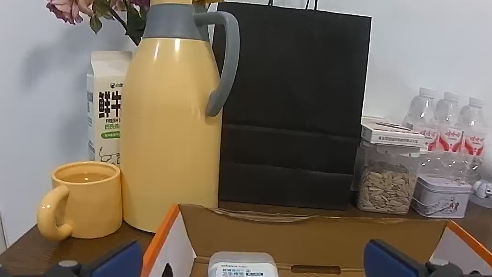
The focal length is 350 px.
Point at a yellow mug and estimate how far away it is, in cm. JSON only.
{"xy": [84, 199], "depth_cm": 38.9}
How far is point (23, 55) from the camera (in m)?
0.637
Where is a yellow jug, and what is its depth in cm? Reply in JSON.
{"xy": [175, 94], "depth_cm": 40.4}
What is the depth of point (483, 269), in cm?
29.0
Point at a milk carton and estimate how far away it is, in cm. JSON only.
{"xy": [108, 73], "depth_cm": 47.8}
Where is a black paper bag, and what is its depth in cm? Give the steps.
Location: (294, 105)
Opposite edges: (285, 204), (295, 9)
Size in the image = √((295 - 285)² + (204 - 9)²) = 195 px
Actual size ≈ 32.5 cm
Distance = focal length × actual size / size in the image = 350 × 32.5 / 195 = 58.3 cm
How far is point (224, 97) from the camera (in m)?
0.409
